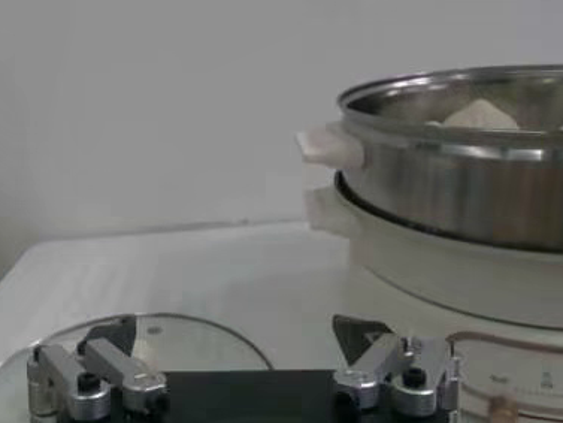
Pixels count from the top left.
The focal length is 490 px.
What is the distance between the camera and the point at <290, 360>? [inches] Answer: 18.1
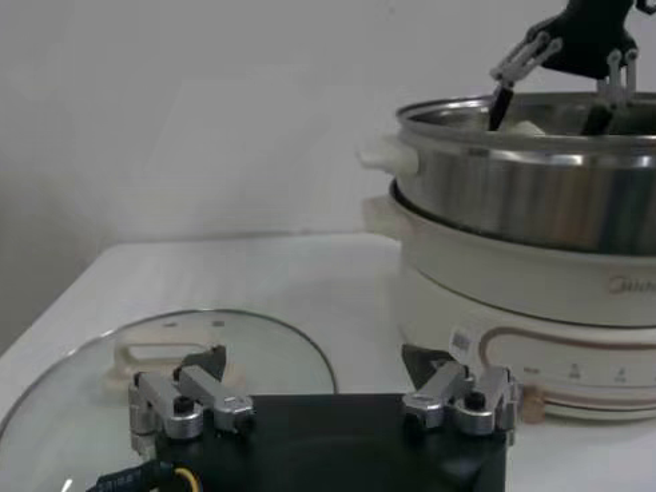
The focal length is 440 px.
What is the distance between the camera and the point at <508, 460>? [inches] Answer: 12.8
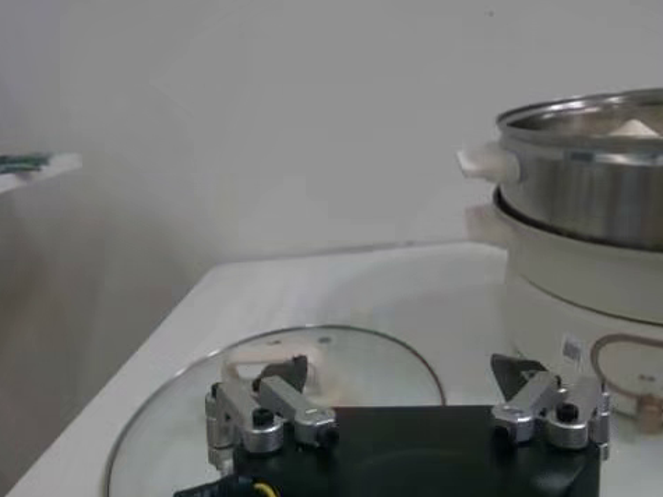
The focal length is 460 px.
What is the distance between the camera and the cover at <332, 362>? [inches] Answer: 18.6
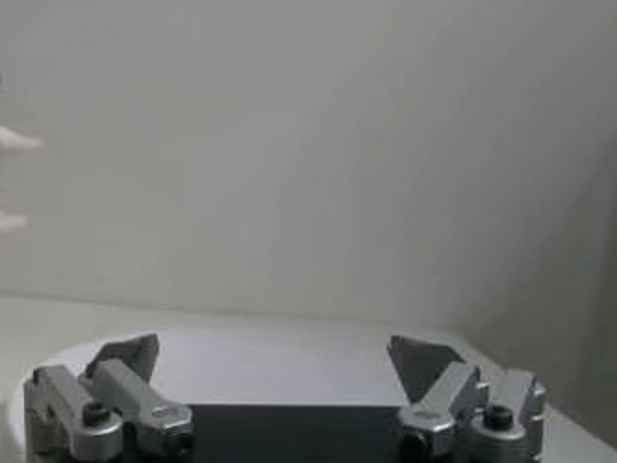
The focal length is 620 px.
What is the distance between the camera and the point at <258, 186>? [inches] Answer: 29.5
